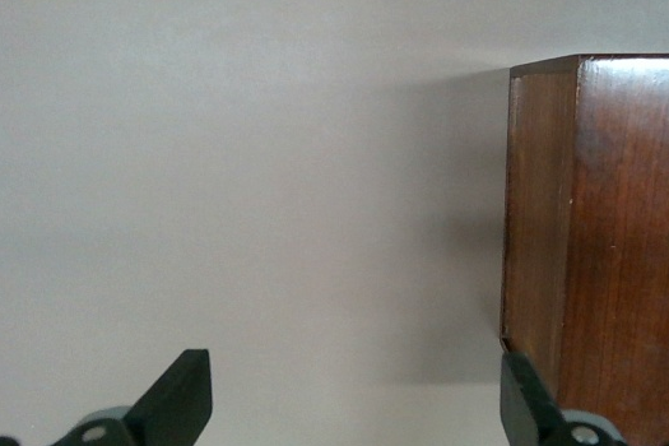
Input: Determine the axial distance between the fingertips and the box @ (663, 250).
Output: approx. 0.24 m
